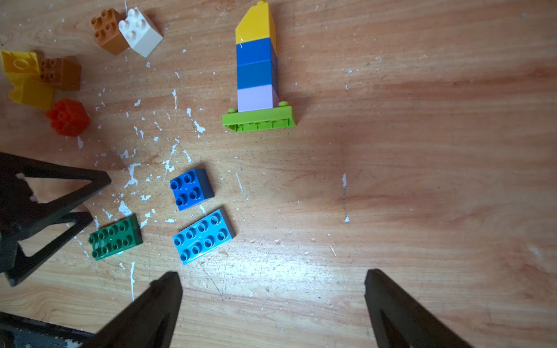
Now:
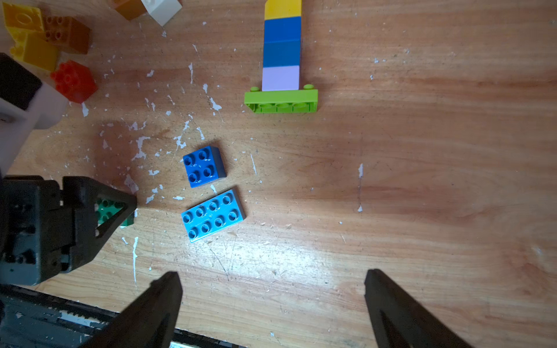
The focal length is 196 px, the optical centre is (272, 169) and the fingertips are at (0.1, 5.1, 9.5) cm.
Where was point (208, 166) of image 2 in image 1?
[193, 189]
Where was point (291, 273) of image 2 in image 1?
[283, 289]
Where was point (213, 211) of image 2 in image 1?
[202, 232]
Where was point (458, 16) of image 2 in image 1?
[426, 19]
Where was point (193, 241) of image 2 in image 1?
[186, 263]
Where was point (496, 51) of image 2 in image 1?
[468, 50]
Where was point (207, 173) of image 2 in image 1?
[193, 196]
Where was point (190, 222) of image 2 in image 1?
[181, 244]
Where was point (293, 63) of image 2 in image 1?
[266, 83]
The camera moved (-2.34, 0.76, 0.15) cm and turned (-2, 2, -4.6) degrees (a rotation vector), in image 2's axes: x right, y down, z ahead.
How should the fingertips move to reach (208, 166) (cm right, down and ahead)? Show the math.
Same point in image 1: (193, 189)
Lens distortion: small
Corrected for the turn = (193, 189) rotated by (2, -2, 4.6) degrees = (184, 176)
Parallax in x = 184 - 208 = -24 px
Pixels from centre = 184 - 272 = -88 px
Depth = (focal length · move right - pixels from centre · move ahead) / parallax = (196 · (-2.34) - (-88) · 0.15) / (-24) = (-458.64 - (-13.2)) / (-24) = -445.44 / (-24) = 18.6 cm
Right of the camera = (x - centre x) · depth / focal length = (208 - 272) · 18.6 / 196 = -6.1 cm
Down from the camera = (y - centre y) · depth / focal length = (166 - 169) · 18.6 / 196 = -0.3 cm
From the fingertips = (right, down, depth) - fingertips = (-6.1, -0.3, 18.6) - (0.1, 5.1, 9.5) = (-6.2, -5.4, 9.1) cm
Between the fingers? no
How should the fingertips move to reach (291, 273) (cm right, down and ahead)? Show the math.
Same point in image 1: (283, 289)
Lens distortion: small
Corrected for the turn = (283, 289) rotated by (2, -2, 4.6) degrees = (267, 280)
Parallax in x = 267 - 291 = -24 px
Pixels from centre = 267 - 272 = -5 px
Depth = (focal length · move right - pixels from centre · move ahead) / parallax = (196 · (-2.34) - (-5) · 0.15) / (-24) = (-458.64 - (-0.75)) / (-24) = -457.89 / (-24) = 19.1 cm
Right of the camera ≈ 1.8 cm
Down from the camera ≈ 9.5 cm
From the fingertips = (right, down, depth) - fingertips = (1.8, 9.5, 19.1) - (0.1, 5.1, 9.5) = (1.7, 4.4, 9.6) cm
Between the fingers? no
